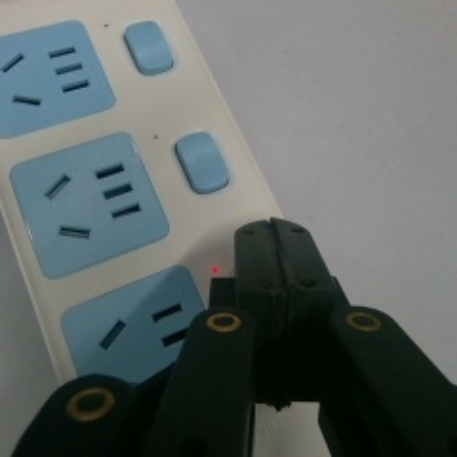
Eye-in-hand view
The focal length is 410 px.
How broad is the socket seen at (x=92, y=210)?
3.4 cm
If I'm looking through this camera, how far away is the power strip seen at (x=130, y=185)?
11.7 cm
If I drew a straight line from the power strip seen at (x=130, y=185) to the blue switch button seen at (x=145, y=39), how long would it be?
5.0 cm
